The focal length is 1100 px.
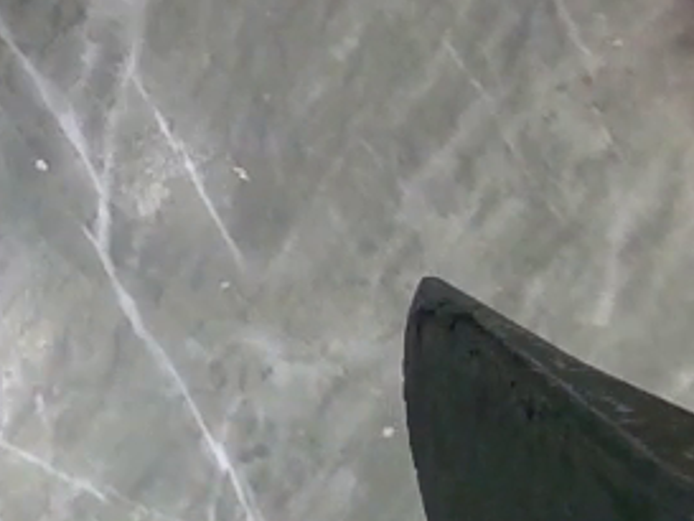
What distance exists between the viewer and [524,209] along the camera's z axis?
310mm

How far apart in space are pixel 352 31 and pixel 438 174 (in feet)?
0.152

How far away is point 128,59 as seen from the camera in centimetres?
25.2

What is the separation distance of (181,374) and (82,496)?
0.043 metres

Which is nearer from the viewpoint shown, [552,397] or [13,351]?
[552,397]

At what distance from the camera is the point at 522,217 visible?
1.018 feet

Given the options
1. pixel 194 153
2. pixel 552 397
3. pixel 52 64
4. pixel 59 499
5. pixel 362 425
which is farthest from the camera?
pixel 362 425

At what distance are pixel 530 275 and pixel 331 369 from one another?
61 millimetres

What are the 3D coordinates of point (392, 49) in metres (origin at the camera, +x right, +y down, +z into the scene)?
(0.011, -0.053, 0.278)

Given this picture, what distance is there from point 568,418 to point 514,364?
0.045ft

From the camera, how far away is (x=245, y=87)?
0.872ft

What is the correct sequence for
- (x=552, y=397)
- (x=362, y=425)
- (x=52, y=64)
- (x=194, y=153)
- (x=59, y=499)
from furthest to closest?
(x=362, y=425)
(x=59, y=499)
(x=194, y=153)
(x=52, y=64)
(x=552, y=397)

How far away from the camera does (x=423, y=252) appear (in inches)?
11.91

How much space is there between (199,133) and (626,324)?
14.3cm

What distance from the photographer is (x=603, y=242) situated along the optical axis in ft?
1.063

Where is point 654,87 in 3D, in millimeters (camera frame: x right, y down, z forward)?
(80, -47, 312)

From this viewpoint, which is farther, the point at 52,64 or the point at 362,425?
the point at 362,425

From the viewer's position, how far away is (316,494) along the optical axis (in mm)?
318

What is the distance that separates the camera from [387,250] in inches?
11.74

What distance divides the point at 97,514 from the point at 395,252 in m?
0.105

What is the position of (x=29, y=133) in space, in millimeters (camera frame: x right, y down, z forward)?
(-74, -30, 249)

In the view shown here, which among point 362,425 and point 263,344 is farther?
point 362,425

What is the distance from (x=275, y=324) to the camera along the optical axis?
293 millimetres
